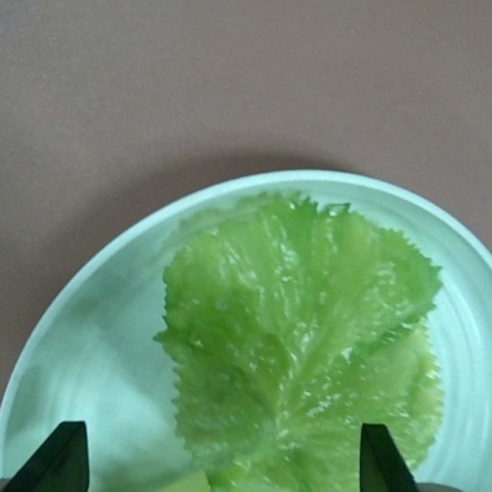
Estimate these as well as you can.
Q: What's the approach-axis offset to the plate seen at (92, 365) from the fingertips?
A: 1.0 centimetres
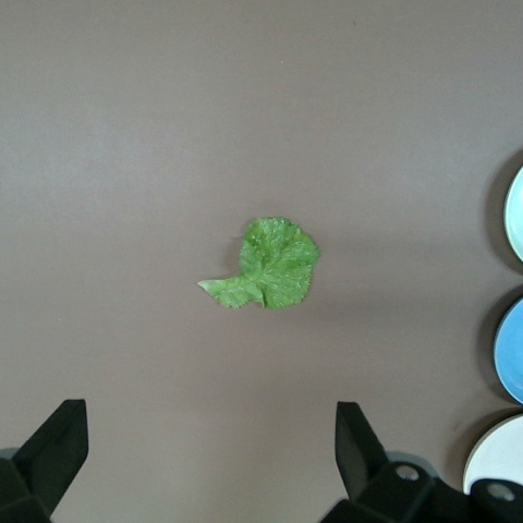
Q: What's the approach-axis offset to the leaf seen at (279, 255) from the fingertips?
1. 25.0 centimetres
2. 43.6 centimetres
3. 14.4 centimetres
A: 2. 43.6 centimetres
